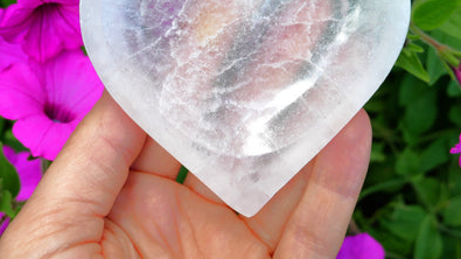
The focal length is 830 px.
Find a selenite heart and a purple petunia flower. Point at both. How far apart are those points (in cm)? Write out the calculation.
Selenite heart: at (244, 42), depth: about 29.5 cm
Purple petunia flower: at (48, 99), depth: about 32.7 cm
Offset across the image: about 8.0 cm
Depth offset = 32.7 - 29.5 = 3.2 cm
Total distance = sqrt(offset across the image^2 + depth offset^2) = sqrt(8.0^2 + 3.2^2) = 8.6 cm
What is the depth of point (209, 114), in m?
0.298
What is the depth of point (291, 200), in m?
0.326
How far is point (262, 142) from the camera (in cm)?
29.9
